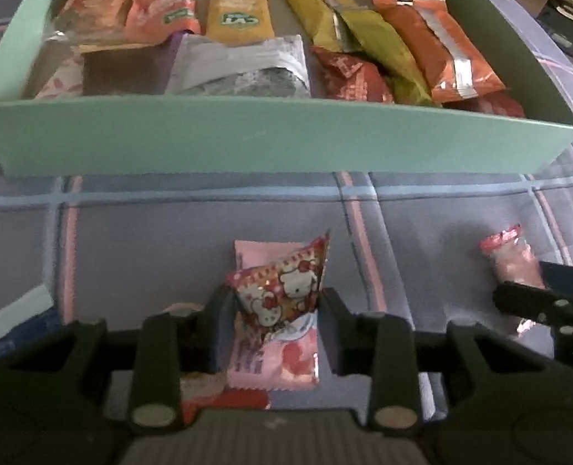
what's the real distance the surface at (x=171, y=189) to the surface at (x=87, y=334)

133 millimetres

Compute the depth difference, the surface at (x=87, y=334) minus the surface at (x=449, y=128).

-131 millimetres

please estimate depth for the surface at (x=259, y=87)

217 millimetres

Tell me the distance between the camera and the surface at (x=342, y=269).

211 millimetres

